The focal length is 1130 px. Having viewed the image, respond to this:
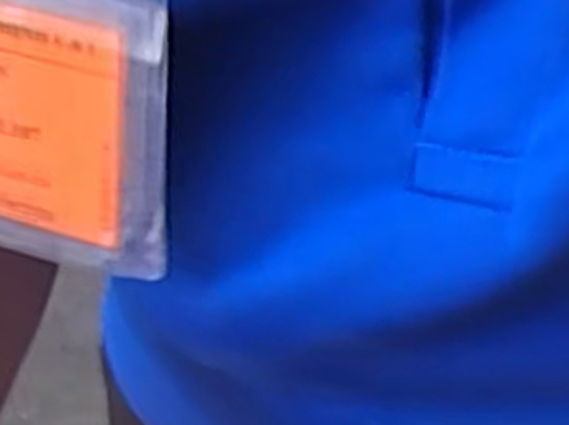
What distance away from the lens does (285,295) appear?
261 millimetres

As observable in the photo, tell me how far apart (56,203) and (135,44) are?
0.05m

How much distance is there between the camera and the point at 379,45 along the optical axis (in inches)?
9.42

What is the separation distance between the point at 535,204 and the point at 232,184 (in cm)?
6.6

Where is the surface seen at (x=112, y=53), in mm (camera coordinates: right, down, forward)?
(-36, -33, 240)

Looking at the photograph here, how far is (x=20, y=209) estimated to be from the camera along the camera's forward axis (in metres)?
0.27

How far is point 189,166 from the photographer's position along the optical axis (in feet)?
0.81

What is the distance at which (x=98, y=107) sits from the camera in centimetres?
24.6

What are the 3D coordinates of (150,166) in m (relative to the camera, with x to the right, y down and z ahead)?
(-0.030, -0.010, 0.250)

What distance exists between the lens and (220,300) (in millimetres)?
265

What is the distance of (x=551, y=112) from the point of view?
0.22 m

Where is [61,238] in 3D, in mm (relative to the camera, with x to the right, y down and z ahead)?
(-53, 6, 269)

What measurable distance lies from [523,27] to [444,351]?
0.08 metres

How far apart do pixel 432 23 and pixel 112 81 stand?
68mm

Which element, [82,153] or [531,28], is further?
[82,153]

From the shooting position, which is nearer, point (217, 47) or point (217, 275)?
point (217, 47)

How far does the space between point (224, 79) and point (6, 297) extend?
0.667ft

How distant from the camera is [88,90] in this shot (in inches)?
9.64

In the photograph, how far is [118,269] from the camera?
10.58 inches

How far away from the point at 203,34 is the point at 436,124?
53 millimetres
